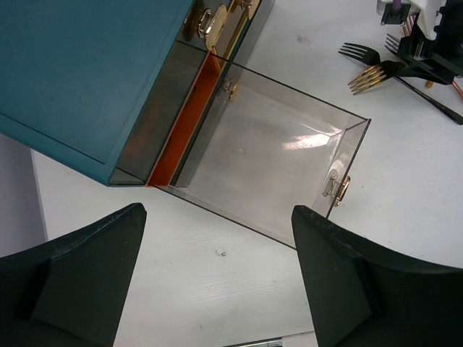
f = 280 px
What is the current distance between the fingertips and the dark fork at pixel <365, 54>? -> about 15.4 in
